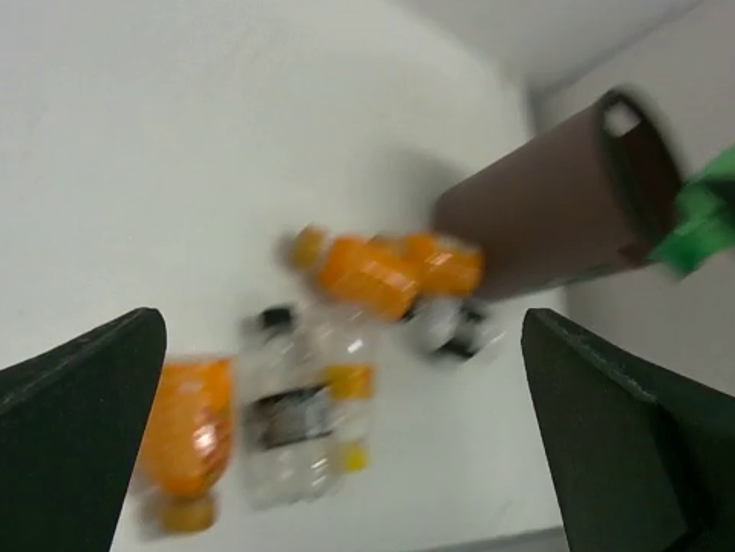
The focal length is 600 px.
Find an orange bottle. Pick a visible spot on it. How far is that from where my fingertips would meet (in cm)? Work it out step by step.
Where the fingertips would meet: pixel (342, 321), depth ≈ 14.9 cm
Orange bottle: pixel (186, 446), depth ≈ 38.5 cm
Forward = object depth - fingertip depth = 38.5 - 14.9 = 23.6 cm
Right of the fingertips ≈ -11.0 cm
Down from the fingertips ≈ 10.7 cm
Distance = √(forward² + right² + down²) = √(23.6² + (-11.0)² + 10.7²) = 28.2 cm
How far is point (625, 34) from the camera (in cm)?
93.1
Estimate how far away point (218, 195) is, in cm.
52.5
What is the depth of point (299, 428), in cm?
45.3
